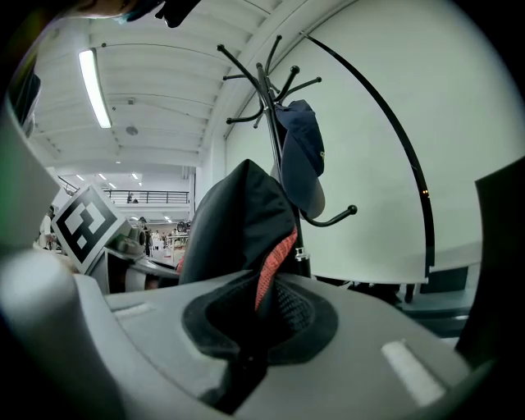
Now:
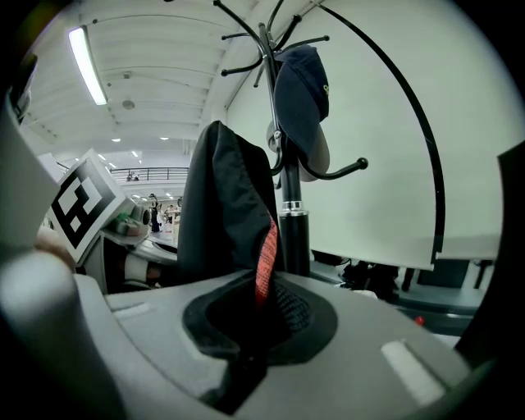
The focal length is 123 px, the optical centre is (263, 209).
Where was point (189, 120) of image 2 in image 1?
[190, 147]
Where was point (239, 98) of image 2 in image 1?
[237, 129]
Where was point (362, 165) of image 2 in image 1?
[352, 211]
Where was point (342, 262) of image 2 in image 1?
[344, 283]
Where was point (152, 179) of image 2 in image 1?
[151, 202]
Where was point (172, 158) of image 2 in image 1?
[172, 182]
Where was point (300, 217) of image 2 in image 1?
[303, 261]
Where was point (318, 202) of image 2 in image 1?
[317, 231]
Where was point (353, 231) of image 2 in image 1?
[350, 256]
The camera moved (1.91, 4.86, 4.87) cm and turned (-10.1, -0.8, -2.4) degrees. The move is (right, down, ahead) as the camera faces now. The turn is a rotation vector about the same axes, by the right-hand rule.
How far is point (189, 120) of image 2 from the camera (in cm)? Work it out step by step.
Match in image 1: (190, 147)
Lens distortion: too large to triangulate
Depth ~ 204.1 cm
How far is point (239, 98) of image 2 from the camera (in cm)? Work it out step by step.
Match in image 1: (237, 129)
Lens distortion: too large to triangulate
Depth ~ 120.7 cm
